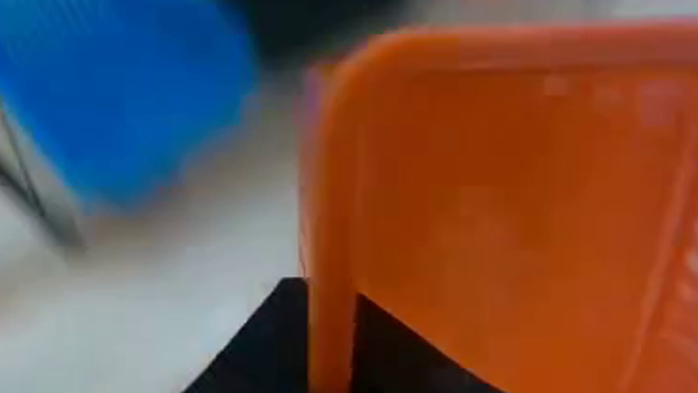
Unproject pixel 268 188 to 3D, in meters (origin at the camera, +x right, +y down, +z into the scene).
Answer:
(-0.053, -0.005, 0.390)

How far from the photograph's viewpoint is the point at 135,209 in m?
0.376

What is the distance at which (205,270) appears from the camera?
0.365 metres

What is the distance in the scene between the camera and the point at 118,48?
0.367 meters

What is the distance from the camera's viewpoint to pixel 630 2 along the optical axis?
0.471 meters

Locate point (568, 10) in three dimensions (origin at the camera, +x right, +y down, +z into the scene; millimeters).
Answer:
(152, -132, 464)

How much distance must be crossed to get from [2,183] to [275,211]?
0.182 meters

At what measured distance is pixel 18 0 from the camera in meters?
0.338

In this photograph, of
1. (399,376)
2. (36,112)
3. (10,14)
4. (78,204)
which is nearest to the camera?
(399,376)

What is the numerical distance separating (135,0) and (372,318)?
33.7 cm

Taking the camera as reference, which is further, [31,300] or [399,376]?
[31,300]

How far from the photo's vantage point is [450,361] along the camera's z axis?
0.075 metres

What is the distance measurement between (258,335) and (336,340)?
0.010 m

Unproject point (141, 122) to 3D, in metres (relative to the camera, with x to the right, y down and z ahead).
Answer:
(-0.126, -0.045, 0.357)

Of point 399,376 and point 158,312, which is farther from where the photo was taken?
point 158,312

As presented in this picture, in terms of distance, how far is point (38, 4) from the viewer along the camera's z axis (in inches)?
13.62

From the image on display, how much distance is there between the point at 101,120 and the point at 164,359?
0.481ft

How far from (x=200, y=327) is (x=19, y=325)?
0.109m

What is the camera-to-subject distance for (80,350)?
0.340 m

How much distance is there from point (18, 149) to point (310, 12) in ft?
0.702

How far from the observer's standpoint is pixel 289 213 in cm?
38.4

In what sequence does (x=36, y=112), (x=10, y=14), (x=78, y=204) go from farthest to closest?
(x=78, y=204) → (x=10, y=14) → (x=36, y=112)

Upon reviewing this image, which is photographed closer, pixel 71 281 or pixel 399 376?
pixel 399 376
